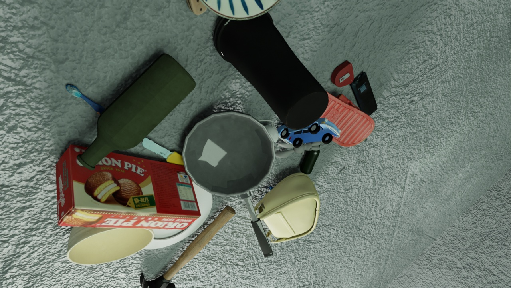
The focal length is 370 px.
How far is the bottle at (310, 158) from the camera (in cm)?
93.8
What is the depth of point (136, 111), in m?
0.527
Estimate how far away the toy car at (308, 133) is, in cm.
78.7
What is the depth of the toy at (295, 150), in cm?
88.3
